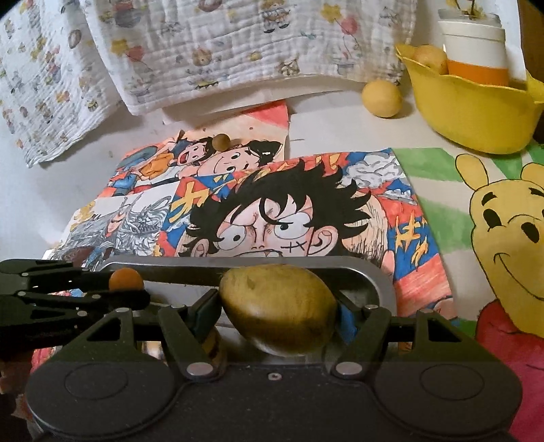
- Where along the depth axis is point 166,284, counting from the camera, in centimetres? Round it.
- Point 166,284 sits 21 centimetres from the camera.
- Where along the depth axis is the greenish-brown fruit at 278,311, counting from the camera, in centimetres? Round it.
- The greenish-brown fruit at 278,311 sits 11 centimetres from the camera.
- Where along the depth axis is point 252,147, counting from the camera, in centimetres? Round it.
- Point 252,147 sits 34 centimetres from the camera.
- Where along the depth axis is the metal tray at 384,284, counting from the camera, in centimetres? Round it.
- The metal tray at 384,284 sits 15 centimetres from the camera.
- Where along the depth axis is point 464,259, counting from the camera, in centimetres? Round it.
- Point 464,259 sits 15 centimetres from the camera.
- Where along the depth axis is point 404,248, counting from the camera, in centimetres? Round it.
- Point 404,248 sits 17 centimetres from the camera.
